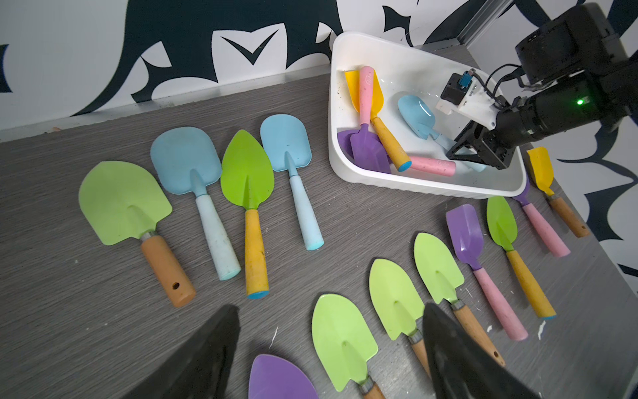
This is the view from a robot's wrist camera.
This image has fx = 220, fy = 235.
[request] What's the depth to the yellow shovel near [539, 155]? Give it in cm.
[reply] around 49.4 cm
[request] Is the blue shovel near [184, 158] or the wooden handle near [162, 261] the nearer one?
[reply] the wooden handle
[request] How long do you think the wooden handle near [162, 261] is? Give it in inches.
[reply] around 3.2 in
